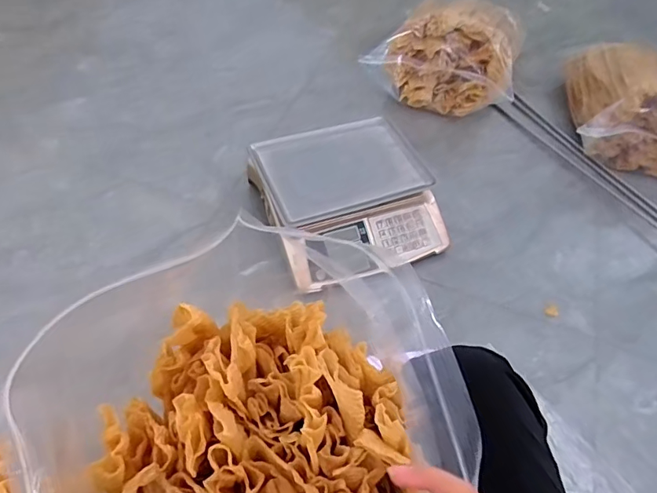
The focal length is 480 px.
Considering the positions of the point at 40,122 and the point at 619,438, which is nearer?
the point at 619,438

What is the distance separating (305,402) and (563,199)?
98.2 cm

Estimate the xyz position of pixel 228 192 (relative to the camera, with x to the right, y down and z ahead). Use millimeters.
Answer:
(-215, -116, 1041)

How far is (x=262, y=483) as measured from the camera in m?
0.375

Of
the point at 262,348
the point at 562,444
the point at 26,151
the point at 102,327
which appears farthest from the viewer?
the point at 26,151

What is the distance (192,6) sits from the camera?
1.512 meters

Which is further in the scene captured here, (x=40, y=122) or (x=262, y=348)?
(x=40, y=122)

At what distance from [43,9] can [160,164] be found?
84.1cm

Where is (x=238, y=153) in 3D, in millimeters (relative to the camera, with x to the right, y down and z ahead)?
(-204, -210, 1094)

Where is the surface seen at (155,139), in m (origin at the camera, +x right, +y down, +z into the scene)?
(-0.404, -0.249, 1.124)

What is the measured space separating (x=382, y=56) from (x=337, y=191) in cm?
44.9

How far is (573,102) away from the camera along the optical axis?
1.367 m

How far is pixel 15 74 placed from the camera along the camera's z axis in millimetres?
1228

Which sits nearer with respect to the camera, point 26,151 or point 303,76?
point 26,151

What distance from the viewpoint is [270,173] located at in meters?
0.946

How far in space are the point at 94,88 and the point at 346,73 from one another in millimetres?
653

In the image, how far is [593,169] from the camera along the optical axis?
1.196 m

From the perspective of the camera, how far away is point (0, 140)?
1.084 meters

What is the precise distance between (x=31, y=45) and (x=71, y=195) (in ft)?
2.021

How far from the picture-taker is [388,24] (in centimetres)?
154.0

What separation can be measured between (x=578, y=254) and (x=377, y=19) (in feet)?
3.235

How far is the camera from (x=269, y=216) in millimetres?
950

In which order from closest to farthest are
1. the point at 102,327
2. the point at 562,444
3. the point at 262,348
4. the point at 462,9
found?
1. the point at 262,348
2. the point at 562,444
3. the point at 102,327
4. the point at 462,9
